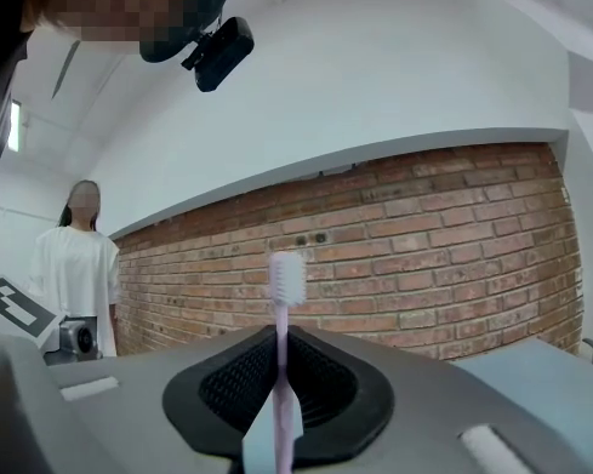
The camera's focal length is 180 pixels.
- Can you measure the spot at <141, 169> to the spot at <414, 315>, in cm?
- 163.7 cm
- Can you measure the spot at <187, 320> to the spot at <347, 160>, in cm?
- 99.9 cm
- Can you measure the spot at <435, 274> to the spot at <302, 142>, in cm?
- 57.8 cm
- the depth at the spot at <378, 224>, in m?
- 0.557 m
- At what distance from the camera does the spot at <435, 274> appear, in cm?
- 47.8 cm
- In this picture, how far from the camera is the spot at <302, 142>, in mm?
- 543 mm
